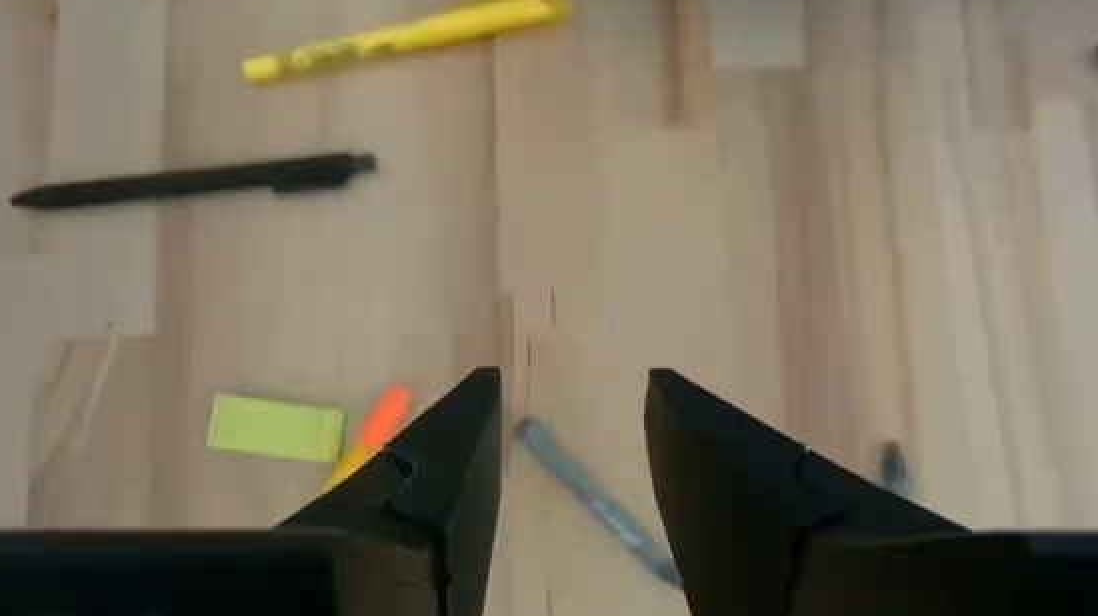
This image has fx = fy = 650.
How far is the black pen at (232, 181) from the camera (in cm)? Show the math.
Actual size ≈ 14.6 cm
Endpoints: (13, 205), (375, 166)
Apparent size = √((375 − 13)² + (205 − 166)²) = 364 px
Distance from the camera = focal length × actual size ÷ apparent size = 650 × 14.6 ÷ 364 = 26.1 cm
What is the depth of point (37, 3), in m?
0.274
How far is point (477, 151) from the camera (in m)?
0.269
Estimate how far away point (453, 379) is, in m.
0.256
